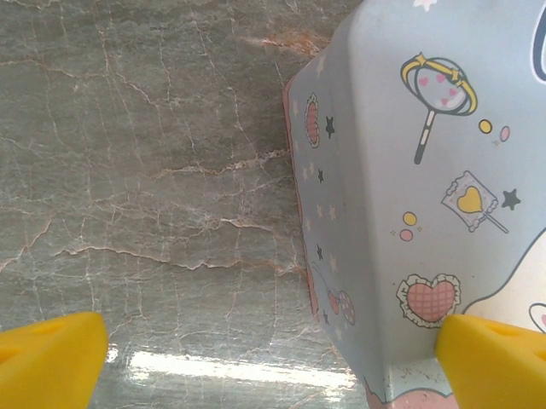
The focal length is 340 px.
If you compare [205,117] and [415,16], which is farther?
[205,117]

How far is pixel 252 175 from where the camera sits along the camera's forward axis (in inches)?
5.90

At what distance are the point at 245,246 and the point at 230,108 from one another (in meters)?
0.062

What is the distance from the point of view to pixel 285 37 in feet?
0.476

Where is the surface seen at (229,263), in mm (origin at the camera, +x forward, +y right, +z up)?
(153, -18, -27)

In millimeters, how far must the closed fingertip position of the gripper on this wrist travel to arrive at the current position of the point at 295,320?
74

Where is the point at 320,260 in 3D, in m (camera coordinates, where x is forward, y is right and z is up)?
(0.135, 0.021, -0.022)

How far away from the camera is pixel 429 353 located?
9.2cm

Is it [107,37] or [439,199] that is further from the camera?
[107,37]

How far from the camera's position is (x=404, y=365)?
91 millimetres

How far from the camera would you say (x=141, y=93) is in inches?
5.39

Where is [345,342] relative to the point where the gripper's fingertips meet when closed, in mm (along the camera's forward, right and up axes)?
(26, 26, -14)

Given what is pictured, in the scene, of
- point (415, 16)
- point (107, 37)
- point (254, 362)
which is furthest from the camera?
point (254, 362)

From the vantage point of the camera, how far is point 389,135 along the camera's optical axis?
0.084m

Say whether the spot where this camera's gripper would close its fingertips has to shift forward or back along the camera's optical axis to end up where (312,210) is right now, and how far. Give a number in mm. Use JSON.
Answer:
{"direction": "forward", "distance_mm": 41}

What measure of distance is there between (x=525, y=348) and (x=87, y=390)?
10.4 centimetres

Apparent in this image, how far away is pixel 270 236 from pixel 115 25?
108 mm

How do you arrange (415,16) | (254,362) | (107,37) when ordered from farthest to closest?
(254,362)
(107,37)
(415,16)

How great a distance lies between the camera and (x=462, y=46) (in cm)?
8.2

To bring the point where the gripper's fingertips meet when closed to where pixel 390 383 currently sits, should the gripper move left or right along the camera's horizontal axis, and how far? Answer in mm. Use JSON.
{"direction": "right", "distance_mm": 32}

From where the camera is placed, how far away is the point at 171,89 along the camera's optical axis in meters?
0.139

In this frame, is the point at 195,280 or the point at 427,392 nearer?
the point at 427,392

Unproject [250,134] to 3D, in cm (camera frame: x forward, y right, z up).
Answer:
(14.7, -0.8, 3.1)

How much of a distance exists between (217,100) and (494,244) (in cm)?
11.3

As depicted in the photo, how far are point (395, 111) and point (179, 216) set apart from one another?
98 millimetres

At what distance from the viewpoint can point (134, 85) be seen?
136mm

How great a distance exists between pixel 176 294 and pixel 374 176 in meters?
0.105
